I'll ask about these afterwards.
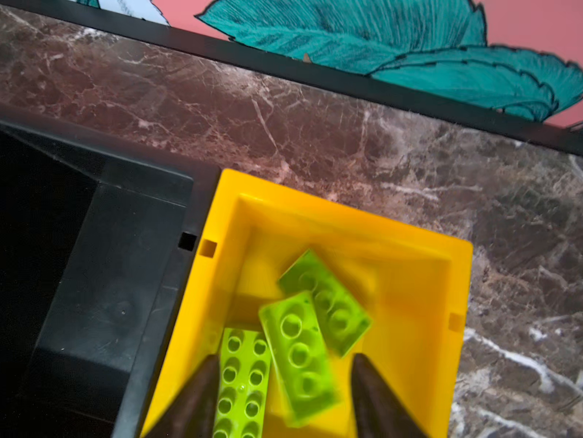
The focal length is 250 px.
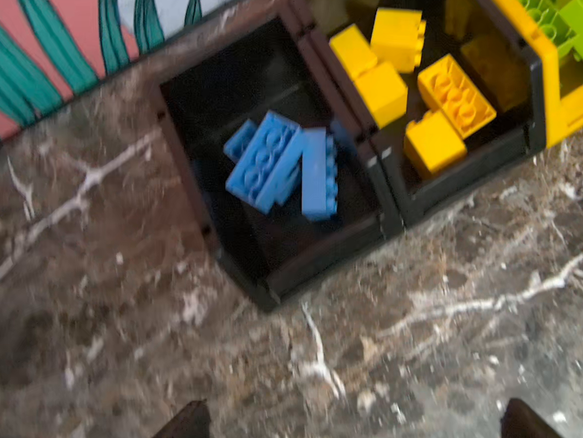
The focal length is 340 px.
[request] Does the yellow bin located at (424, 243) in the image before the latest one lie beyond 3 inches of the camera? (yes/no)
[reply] Yes
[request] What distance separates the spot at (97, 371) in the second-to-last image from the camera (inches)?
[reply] About 6.2 inches
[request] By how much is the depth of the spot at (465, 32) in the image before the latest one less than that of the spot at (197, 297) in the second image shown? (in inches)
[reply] 4.5 inches
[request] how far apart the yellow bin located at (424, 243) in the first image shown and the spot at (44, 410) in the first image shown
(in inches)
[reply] About 9.7 inches
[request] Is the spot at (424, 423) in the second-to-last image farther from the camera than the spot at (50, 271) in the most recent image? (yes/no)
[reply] No
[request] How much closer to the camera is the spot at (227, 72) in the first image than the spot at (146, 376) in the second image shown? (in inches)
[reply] 3.7 inches
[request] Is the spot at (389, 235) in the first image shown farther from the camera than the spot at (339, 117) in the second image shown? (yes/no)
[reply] No
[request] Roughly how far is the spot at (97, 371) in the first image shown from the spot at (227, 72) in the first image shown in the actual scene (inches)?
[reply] About 9.0 inches
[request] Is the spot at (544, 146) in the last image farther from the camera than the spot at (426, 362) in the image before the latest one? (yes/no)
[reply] Yes
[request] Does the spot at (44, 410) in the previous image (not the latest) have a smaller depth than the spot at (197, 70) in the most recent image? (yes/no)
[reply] Yes
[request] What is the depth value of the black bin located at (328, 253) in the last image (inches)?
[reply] About 9.4 inches
